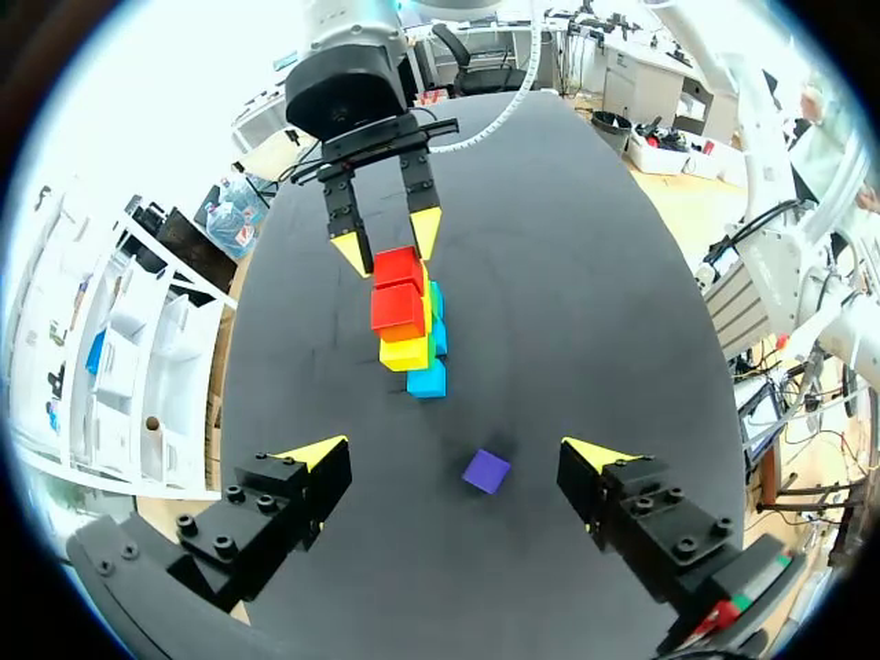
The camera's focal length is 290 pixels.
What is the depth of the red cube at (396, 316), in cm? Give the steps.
True size ≈ 3.7 cm
Edge pixels: (391, 287), (401, 339)
Size in pixels = sqrt((401 - 391)^2 + (339 - 287)^2) = 53 px
Depth = focal length * true size / size in pixels = 290 * 3.7 / 53 = 20.2 cm
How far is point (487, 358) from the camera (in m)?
0.288
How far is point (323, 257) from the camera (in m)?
0.386
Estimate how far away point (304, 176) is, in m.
0.184
